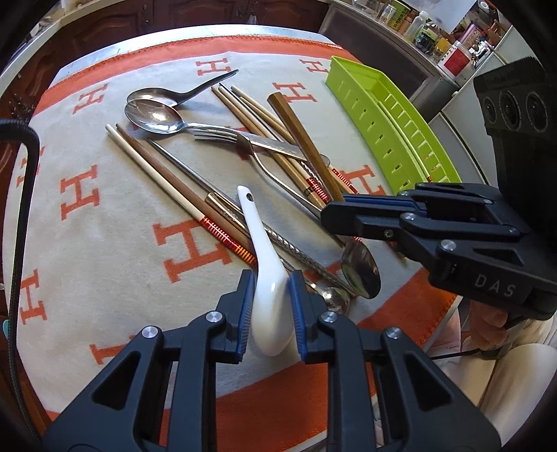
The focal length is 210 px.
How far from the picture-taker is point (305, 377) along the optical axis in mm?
122

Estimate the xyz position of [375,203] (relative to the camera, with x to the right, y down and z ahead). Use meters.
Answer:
(0.057, -0.008, 0.109)

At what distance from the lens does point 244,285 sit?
0.335 ft

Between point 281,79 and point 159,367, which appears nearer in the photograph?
point 159,367

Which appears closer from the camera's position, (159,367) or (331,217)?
(159,367)

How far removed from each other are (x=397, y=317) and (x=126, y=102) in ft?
1.187

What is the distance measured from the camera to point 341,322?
0.235 ft

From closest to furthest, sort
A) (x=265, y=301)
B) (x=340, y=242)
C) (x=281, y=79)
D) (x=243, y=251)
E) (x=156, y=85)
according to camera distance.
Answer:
(x=265, y=301), (x=243, y=251), (x=340, y=242), (x=156, y=85), (x=281, y=79)

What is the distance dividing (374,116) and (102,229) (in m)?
0.291

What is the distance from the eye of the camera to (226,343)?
2.65 inches

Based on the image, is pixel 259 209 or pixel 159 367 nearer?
pixel 159 367

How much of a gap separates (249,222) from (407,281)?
0.533ft

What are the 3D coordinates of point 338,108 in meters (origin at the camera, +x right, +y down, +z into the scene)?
(0.088, -0.148, 0.252)

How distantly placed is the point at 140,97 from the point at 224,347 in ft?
0.773

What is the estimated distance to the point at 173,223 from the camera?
0.473ft

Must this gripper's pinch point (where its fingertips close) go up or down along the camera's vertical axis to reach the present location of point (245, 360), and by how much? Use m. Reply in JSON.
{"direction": "down", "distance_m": 0.061}

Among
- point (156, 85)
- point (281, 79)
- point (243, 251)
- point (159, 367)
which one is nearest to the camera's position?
point (159, 367)

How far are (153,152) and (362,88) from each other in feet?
0.795

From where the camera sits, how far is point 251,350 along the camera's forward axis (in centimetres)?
12.4

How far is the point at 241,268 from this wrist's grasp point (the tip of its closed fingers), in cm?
2.6

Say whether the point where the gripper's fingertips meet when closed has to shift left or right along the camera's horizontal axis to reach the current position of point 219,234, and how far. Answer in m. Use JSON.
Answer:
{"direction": "left", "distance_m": 0.038}

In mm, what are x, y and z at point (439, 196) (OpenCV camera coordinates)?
(102, -13, 101)

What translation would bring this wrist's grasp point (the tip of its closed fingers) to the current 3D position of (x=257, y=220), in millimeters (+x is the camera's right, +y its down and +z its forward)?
(-11, -33, 18)

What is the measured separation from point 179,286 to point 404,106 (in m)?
0.376

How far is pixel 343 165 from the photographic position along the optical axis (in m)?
0.209

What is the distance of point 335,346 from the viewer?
6.1 cm

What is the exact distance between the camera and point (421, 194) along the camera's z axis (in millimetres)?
109
